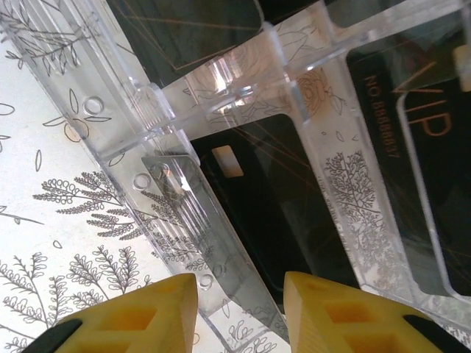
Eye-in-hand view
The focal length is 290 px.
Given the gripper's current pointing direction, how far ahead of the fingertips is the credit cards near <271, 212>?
8 mm

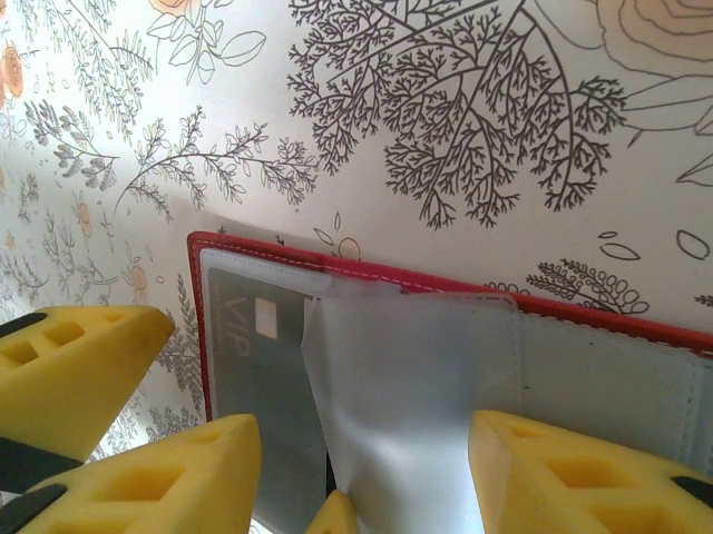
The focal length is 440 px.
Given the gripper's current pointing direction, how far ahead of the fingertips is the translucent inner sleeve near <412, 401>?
7 mm

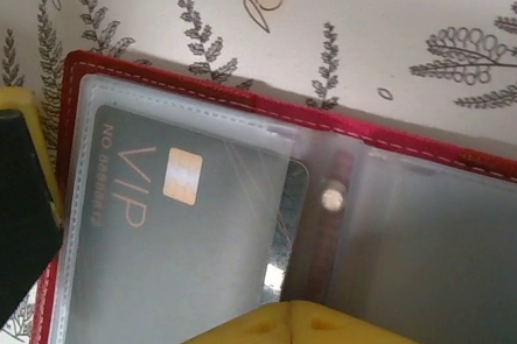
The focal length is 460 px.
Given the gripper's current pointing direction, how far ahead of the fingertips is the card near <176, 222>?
21 mm

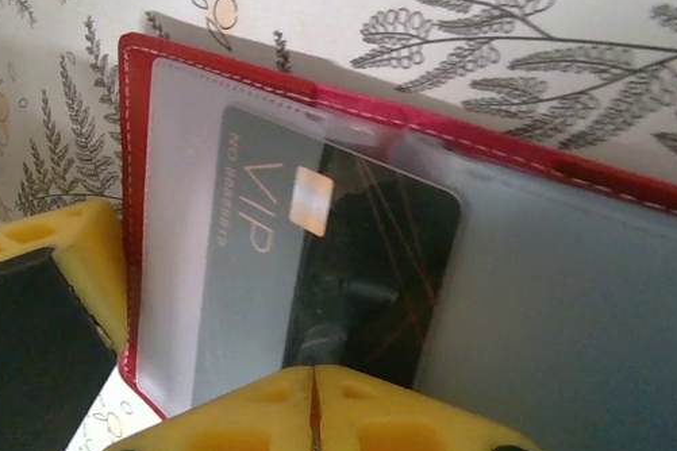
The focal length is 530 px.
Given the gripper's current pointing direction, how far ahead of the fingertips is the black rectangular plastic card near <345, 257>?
12 mm

